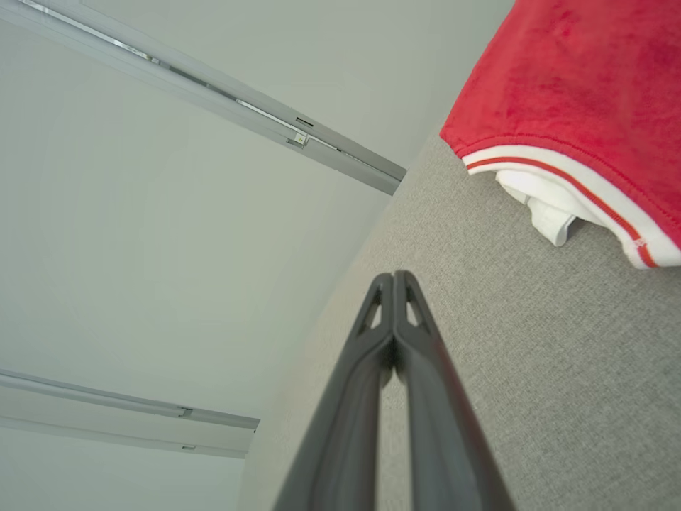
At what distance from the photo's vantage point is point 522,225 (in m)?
0.20

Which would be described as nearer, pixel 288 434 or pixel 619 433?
pixel 619 433

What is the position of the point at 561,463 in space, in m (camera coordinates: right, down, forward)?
(0.097, 0.092, 0.143)

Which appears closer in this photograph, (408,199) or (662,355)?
(662,355)

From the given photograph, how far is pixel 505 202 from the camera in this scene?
21.5cm

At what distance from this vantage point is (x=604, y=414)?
5.22 inches

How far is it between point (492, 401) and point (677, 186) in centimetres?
13.2

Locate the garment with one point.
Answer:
(637, 106)

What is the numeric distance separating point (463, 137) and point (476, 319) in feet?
0.37

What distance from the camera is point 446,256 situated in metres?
0.25

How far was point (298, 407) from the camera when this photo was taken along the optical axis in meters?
0.46

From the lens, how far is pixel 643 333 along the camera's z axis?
4.97 inches

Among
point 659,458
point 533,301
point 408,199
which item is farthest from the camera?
point 408,199

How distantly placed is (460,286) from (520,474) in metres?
0.11

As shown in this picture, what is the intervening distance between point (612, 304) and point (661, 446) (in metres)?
0.06

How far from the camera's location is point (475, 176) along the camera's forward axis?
253 mm

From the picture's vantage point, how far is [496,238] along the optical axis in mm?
213

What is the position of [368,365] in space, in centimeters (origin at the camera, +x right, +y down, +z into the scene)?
(0.6, 2.2, 7.0)
